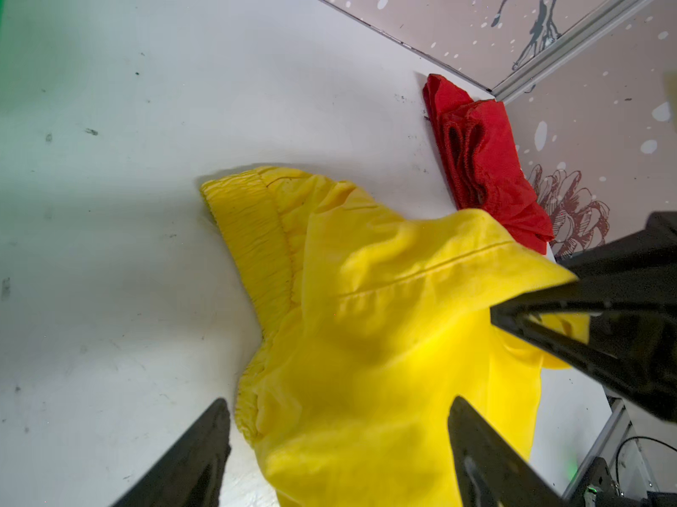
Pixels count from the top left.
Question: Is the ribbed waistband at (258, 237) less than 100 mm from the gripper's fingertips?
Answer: no

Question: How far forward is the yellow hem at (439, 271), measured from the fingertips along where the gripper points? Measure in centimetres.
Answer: 4.0 cm

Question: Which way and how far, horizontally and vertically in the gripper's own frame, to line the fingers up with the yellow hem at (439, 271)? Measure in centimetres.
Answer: right by 4.4 cm, then up by 2.6 cm

